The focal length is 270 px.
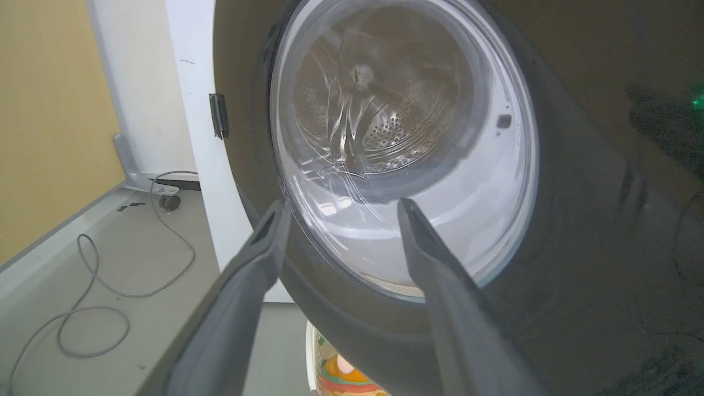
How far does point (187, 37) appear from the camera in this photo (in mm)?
354

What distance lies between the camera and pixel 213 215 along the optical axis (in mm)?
504

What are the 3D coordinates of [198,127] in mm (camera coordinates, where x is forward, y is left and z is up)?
(418, 236, 100)

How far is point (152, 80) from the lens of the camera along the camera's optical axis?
0.859 m

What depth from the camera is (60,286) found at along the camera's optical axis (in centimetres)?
65.9

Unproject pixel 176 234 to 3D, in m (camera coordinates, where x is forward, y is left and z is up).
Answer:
(0.858, 0.555, -0.139)

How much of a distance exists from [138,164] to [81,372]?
2.469ft

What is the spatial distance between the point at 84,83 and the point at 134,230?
47.3 centimetres

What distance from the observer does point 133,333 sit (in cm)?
57.5

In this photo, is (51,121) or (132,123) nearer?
(51,121)

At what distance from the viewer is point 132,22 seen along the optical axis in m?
0.767

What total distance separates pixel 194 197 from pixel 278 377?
0.789 meters

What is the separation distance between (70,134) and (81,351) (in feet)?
1.991

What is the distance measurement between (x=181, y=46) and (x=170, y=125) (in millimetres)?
711

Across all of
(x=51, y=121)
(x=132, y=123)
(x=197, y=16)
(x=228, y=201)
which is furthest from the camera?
(x=132, y=123)

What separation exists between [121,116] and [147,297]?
66.1cm

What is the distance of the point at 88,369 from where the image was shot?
501 millimetres

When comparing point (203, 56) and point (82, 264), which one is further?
point (82, 264)

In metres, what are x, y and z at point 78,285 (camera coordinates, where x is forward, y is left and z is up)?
(0.668, 0.707, -0.245)

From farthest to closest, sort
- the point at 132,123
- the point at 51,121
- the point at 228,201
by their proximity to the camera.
the point at 132,123
the point at 51,121
the point at 228,201

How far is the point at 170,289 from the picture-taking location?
0.682 metres

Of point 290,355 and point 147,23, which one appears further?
point 147,23

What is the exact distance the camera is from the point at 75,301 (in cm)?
62.8
